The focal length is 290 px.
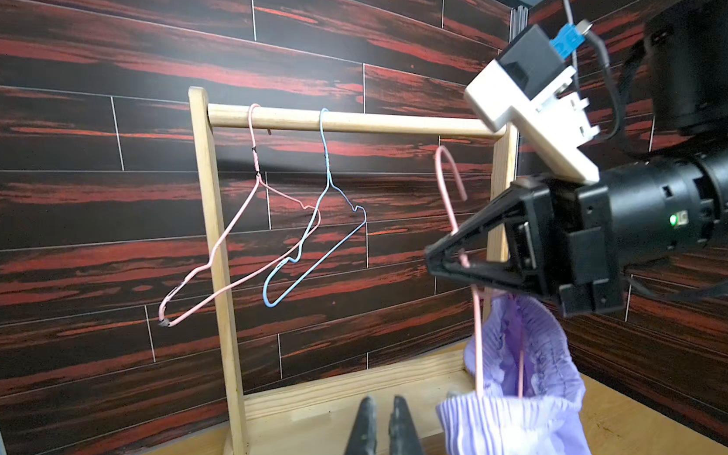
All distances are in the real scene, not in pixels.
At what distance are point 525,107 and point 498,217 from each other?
60 millimetres

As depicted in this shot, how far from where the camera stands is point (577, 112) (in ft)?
0.54

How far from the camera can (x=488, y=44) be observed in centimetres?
83.6

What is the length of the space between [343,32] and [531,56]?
0.60 m

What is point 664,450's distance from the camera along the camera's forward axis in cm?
48.3

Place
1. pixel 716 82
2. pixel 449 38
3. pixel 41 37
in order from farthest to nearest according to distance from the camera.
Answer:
1. pixel 449 38
2. pixel 41 37
3. pixel 716 82

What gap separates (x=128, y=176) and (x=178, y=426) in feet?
1.51

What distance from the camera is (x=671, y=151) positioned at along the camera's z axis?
0.17 metres

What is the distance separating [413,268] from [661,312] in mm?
554

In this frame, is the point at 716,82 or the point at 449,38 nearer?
the point at 716,82

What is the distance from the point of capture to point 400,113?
73.4cm

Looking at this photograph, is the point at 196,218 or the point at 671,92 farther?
the point at 196,218

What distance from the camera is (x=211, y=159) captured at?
16.35 inches

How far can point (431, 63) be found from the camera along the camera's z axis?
2.482ft

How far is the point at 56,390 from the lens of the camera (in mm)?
497

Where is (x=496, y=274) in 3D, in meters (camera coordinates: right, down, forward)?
(0.088, 0.029, 0.189)

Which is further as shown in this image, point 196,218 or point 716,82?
point 196,218

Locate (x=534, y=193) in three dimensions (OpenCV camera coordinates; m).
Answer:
(0.099, -0.018, 0.166)

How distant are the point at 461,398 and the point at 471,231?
94 millimetres

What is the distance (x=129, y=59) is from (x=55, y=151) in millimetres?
170

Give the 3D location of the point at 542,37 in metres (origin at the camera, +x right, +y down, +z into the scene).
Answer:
(0.087, -0.086, 0.143)

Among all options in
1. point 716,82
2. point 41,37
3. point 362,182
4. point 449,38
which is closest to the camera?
point 716,82

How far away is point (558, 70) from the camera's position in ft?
0.48
